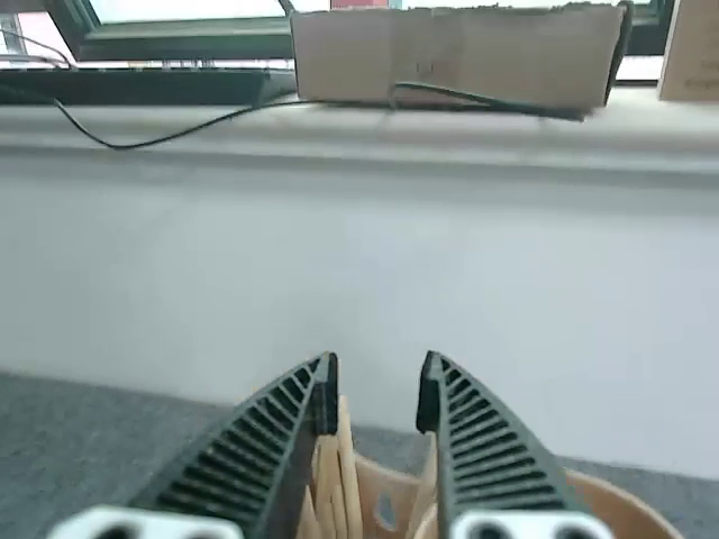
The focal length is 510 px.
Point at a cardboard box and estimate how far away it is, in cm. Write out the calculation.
Location: (555, 56)
Endpoints: (294, 56), (621, 56)
Span in the image = 621 - 294 = 327 px
Actual span ≈ 17.3 cm
Depth = focal length × actual span / span in the image = 510 × 17.3 / 327 = 27.0 cm
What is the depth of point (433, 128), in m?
0.283
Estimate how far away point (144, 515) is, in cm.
7.2
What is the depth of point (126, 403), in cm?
47.4
